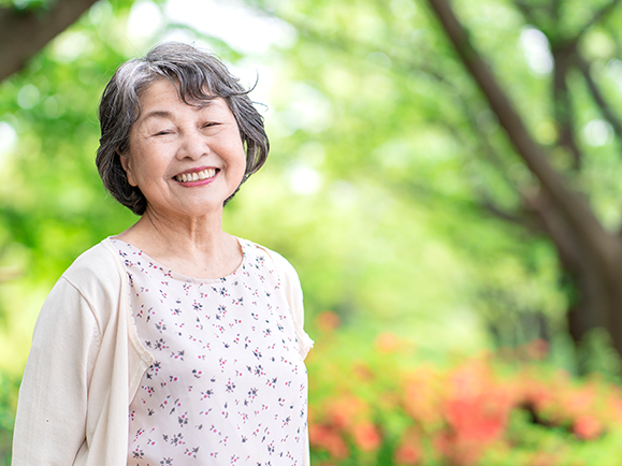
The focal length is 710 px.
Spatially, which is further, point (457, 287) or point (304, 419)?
point (457, 287)

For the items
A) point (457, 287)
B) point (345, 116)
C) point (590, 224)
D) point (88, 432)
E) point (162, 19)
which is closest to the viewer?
point (88, 432)

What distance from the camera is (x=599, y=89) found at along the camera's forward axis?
8359mm

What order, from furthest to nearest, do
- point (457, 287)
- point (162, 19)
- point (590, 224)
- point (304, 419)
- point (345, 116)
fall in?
point (457, 287) → point (345, 116) → point (590, 224) → point (162, 19) → point (304, 419)

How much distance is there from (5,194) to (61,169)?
6.20 ft

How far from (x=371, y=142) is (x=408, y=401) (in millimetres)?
4050

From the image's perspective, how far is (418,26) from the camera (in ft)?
26.1

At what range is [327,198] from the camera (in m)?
12.5

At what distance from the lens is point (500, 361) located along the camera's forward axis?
7.02 meters

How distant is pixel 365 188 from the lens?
37.9 feet

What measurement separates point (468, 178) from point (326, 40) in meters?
2.80

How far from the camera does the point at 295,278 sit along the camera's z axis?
1815 millimetres

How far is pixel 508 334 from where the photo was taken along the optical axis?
13.9 metres

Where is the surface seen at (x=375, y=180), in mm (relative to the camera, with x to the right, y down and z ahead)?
(900, -729, 9903)

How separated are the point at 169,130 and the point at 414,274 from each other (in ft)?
44.3

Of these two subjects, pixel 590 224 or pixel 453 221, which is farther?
pixel 453 221

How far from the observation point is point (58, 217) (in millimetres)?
4931

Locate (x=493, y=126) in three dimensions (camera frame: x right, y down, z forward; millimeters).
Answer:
(2181, -1278, 8507)

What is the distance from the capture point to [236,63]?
4.71 metres

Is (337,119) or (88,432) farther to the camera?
(337,119)

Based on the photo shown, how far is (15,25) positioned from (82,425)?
93.0 inches

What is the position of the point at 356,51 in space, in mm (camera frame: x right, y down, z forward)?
(522, -2112, 8208)

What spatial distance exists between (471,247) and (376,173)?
169 centimetres
